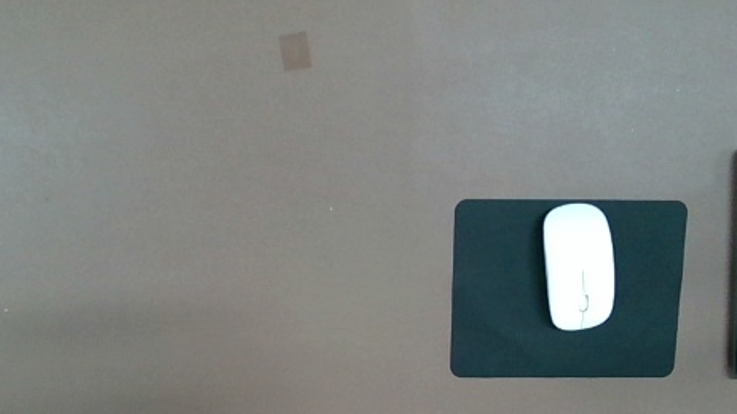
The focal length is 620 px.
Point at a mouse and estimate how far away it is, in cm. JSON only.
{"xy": [578, 234], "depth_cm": 53.2}
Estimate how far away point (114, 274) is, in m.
0.550
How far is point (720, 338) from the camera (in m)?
0.561
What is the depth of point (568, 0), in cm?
51.6
